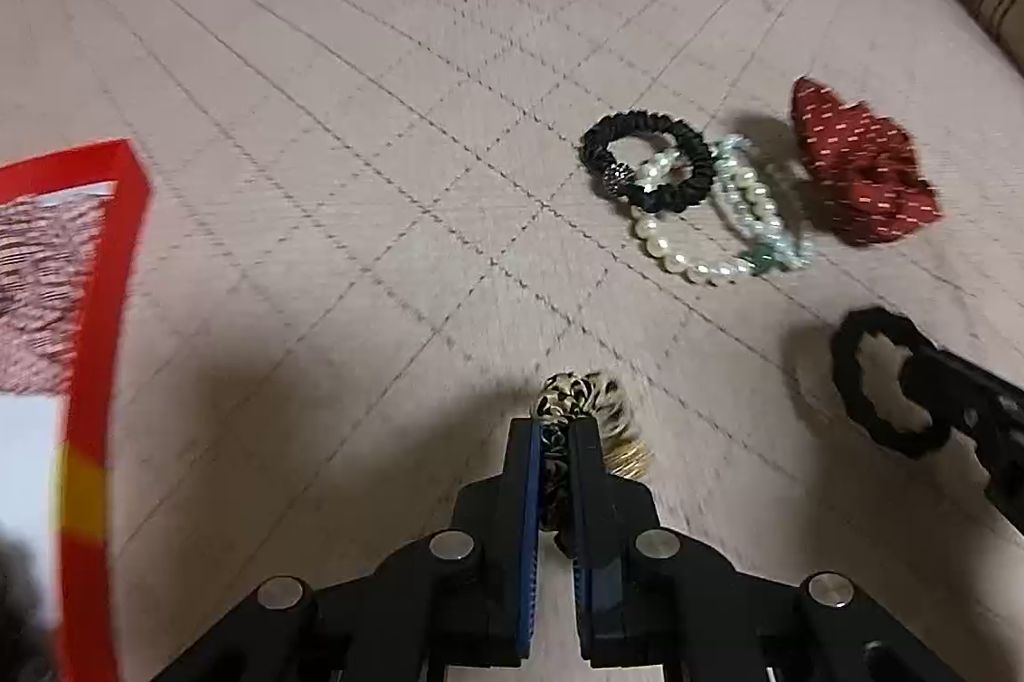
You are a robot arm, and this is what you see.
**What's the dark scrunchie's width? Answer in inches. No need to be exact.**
2 inches

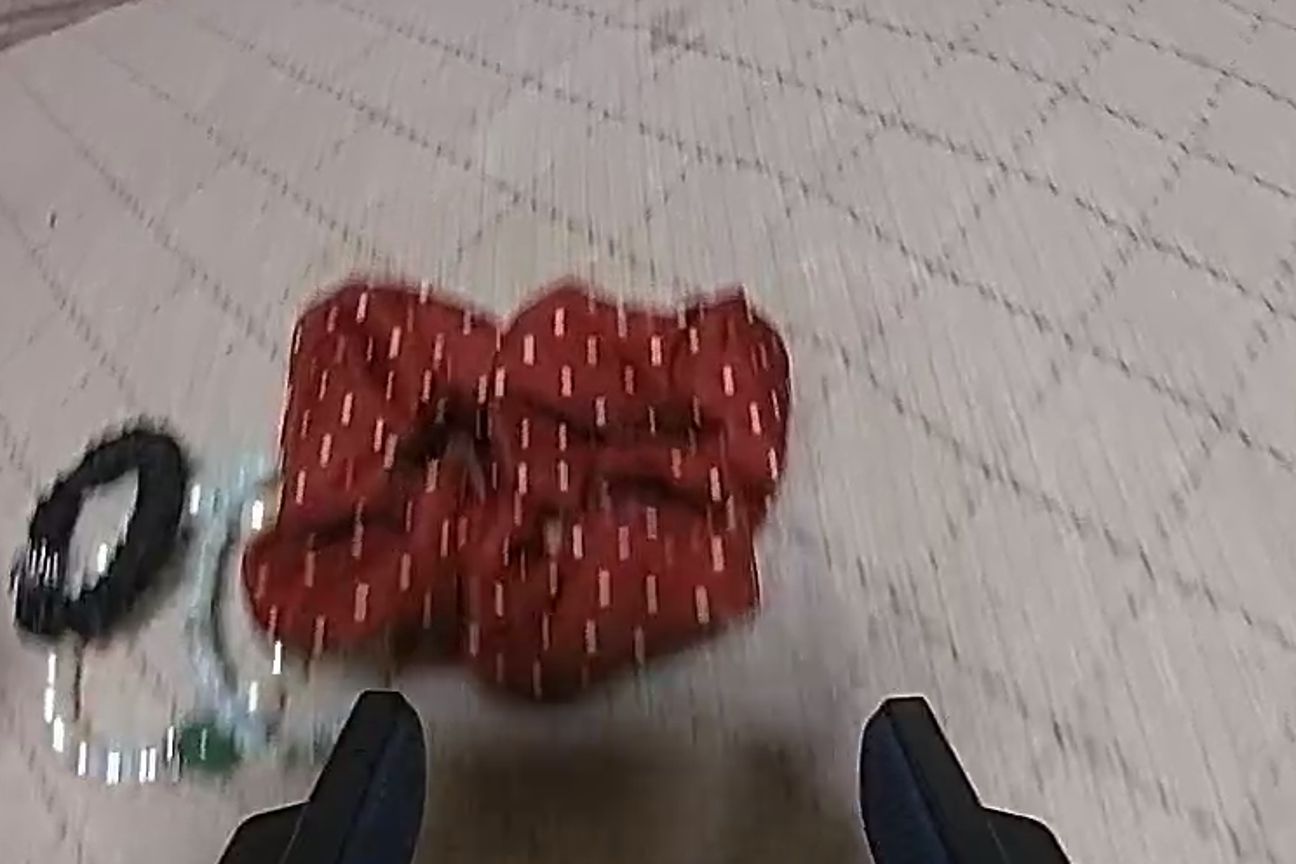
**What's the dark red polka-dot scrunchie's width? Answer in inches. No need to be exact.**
3 inches

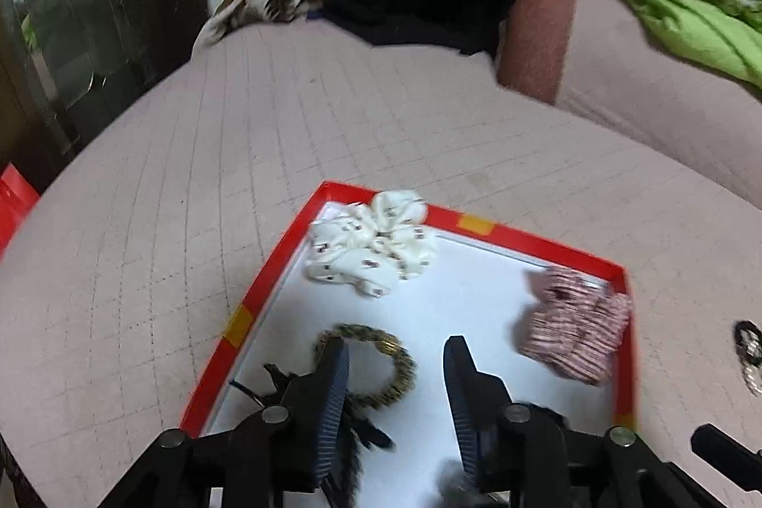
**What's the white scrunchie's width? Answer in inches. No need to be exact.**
3 inches

